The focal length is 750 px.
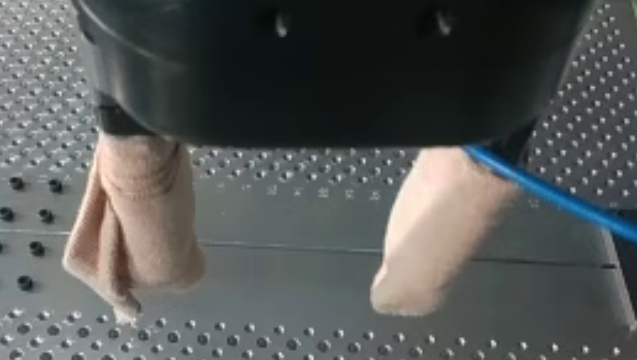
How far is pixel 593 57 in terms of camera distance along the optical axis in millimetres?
710

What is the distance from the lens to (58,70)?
0.653 metres

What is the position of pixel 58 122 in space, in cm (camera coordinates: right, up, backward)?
(-21.6, 4.8, -61.0)

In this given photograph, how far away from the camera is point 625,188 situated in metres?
0.605

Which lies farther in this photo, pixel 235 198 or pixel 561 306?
pixel 235 198

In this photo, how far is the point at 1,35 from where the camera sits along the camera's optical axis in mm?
678

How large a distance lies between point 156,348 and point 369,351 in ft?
0.457

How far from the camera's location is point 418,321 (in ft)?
1.668

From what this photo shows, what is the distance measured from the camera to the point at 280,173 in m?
0.590

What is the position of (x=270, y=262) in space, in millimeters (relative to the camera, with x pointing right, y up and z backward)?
(-34, -59, -532)

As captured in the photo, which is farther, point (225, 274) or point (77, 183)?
point (77, 183)

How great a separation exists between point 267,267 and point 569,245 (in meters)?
0.220

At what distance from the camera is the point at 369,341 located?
49.6 cm

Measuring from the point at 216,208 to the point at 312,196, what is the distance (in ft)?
0.245

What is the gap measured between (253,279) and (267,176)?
9.9 centimetres

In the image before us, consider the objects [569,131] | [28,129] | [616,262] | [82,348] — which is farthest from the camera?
[569,131]

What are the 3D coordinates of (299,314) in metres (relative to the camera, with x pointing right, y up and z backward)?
(-0.012, -0.091, -0.505)

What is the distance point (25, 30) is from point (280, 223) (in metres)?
0.323

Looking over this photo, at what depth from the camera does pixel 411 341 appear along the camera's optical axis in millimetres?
499

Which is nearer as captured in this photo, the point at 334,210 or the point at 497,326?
the point at 497,326

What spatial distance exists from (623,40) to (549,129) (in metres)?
0.152

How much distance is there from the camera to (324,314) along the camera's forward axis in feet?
1.664

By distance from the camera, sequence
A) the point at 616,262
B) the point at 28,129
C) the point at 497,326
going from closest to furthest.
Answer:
the point at 497,326 < the point at 616,262 < the point at 28,129
